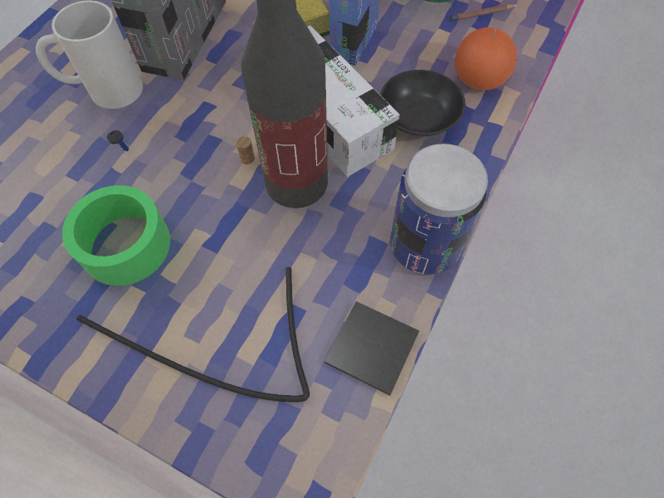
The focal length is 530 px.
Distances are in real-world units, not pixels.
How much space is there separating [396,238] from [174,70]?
1.277 ft

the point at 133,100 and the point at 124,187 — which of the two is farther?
the point at 133,100

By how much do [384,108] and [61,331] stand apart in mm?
428

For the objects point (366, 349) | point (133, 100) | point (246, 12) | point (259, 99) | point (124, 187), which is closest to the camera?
point (259, 99)

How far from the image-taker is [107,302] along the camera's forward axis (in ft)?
1.86

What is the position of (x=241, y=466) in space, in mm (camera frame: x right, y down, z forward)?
(-85, 203, 491)

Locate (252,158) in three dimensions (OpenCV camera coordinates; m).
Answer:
(-0.097, -0.111, 0.648)

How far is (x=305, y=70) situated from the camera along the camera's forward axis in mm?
452

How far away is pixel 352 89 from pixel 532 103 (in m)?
0.25

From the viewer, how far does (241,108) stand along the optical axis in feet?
2.28

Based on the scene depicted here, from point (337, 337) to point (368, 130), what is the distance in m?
0.23

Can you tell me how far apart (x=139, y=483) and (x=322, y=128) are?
39.0cm

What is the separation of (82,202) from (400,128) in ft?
1.22

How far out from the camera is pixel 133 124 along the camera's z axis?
68.3cm

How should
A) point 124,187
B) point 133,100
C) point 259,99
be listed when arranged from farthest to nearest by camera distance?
point 133,100 > point 124,187 > point 259,99

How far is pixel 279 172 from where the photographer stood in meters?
0.56

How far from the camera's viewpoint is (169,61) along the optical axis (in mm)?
691

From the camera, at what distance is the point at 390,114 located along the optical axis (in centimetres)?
60.3

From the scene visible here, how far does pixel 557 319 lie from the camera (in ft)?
4.58

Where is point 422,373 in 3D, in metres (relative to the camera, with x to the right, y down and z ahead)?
(0.227, 0.315, 1.332)

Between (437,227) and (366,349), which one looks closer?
(437,227)

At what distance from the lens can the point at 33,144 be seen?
669 mm
